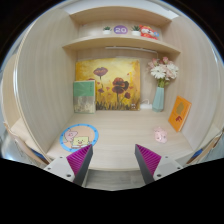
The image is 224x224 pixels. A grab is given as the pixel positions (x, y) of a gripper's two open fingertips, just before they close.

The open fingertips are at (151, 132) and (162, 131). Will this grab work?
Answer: Yes

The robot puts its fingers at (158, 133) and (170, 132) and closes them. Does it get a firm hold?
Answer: No

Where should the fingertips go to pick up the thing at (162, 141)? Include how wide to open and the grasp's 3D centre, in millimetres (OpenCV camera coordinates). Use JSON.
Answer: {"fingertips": [[153, 136], [166, 135]], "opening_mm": 82, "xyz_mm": [250, 126, 392]}

